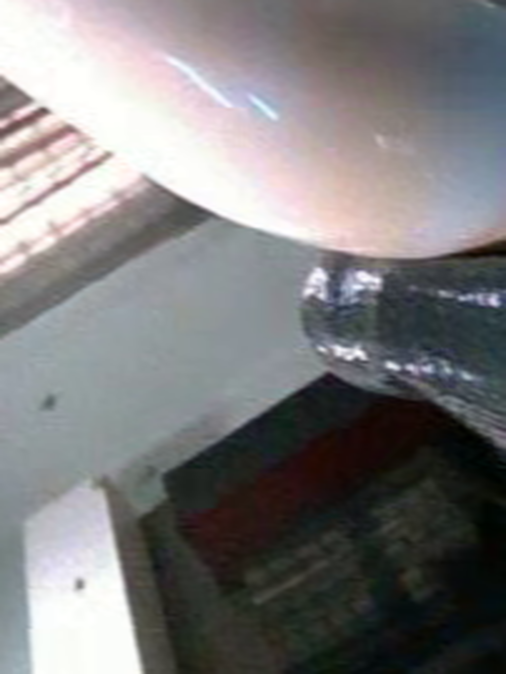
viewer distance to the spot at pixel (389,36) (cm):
6
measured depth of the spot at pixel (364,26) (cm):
6
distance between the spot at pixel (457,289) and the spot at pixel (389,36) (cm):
2
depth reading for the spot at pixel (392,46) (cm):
6
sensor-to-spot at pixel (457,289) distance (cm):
7
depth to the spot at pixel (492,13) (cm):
6
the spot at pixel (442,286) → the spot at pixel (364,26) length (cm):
2
